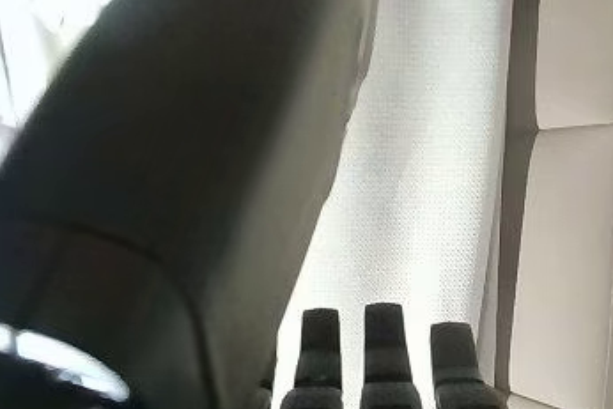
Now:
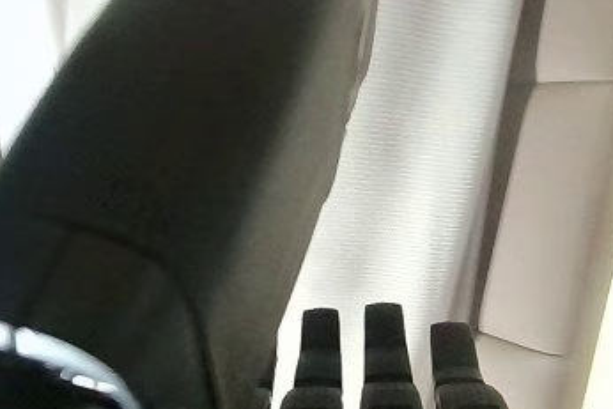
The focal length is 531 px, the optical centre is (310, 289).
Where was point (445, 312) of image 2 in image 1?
hidden
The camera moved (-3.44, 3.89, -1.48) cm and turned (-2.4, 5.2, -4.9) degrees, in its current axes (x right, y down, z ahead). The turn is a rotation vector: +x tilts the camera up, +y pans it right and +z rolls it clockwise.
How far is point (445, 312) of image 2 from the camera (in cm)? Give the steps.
In image 1: hidden, so can't triangulate
Estimated depth ≈ 47.6 cm
